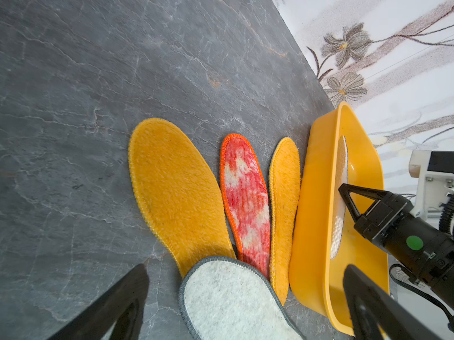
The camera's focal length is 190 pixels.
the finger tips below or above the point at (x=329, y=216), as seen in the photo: below
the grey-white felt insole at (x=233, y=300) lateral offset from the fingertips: left: 0.015 m
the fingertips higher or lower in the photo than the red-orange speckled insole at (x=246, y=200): lower
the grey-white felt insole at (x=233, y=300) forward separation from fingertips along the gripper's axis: 0.052 m
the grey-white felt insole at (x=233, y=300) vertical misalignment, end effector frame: down: 0.109 m
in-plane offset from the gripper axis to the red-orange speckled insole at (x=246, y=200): left: 0.001 m, down: 0.056 m
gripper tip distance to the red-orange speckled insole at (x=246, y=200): 0.146 m
